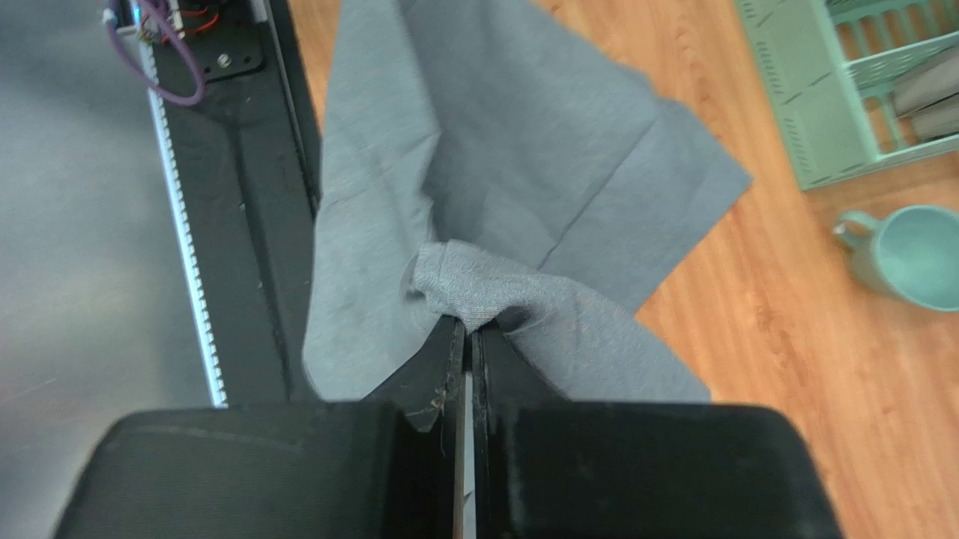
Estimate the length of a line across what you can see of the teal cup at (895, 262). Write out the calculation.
Physical size ≈ 7.5 cm
Opposite edges: (895, 210), (895, 297)
Apparent size = 297 − 210 = 87 px
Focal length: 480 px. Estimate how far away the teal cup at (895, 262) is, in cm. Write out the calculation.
Depth = focal length × physical size ÷ apparent size = 480 × 7.5 ÷ 87 = 41.4 cm
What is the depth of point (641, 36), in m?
0.480
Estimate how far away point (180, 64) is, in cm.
47.3
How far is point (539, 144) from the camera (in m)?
0.455
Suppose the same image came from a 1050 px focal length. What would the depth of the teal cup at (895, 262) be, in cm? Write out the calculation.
Depth = focal length × physical size ÷ apparent size = 1050 × 7.5 ÷ 87 = 90.5 cm
